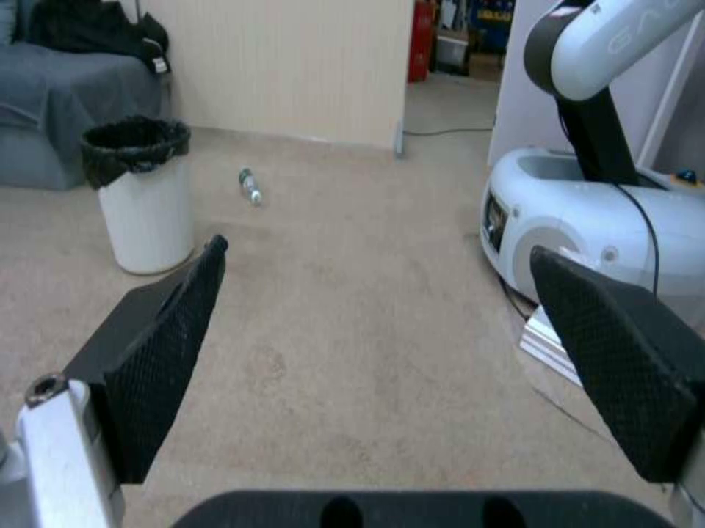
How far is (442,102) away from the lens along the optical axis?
2.969 metres

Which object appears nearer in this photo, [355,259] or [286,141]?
[355,259]

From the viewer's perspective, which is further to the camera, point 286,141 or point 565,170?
point 286,141

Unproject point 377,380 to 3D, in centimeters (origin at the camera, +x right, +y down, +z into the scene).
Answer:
(4.9, 17.5, 73.0)

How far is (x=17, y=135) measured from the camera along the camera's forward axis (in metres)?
1.191

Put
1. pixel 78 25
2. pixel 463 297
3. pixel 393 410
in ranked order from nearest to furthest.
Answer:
pixel 393 410 → pixel 463 297 → pixel 78 25

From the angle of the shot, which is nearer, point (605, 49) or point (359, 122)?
point (605, 49)

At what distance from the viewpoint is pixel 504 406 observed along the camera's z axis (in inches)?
27.66

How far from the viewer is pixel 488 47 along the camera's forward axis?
19.955ft

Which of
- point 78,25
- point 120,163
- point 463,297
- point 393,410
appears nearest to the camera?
point 393,410

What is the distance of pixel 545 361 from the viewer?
0.791 meters

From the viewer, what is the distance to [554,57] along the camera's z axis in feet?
2.631

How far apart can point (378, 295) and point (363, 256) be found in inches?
6.54

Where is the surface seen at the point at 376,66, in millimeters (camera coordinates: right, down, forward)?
(117, -745, 1785)

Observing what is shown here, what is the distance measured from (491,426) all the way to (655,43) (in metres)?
0.685

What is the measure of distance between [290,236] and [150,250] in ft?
1.296

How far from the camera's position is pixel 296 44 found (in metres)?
1.769

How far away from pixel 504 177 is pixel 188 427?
2.939 feet

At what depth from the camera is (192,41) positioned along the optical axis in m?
1.783

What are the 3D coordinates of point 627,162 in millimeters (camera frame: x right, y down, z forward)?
(680, -193, 882)

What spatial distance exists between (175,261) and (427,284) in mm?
682

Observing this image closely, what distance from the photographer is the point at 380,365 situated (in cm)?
76.2

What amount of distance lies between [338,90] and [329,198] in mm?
654
